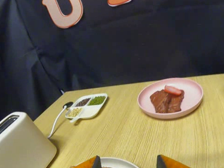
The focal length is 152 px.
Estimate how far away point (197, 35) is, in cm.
50.4
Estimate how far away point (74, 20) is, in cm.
67.5
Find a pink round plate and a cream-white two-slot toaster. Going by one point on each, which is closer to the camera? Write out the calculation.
Pink round plate: at (193, 98), depth ≈ 42.5 cm
Cream-white two-slot toaster: at (12, 151), depth ≈ 24.5 cm
Comparison: 24.5 < 42.5
Closer to the camera: cream-white two-slot toaster
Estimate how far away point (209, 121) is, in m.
0.325
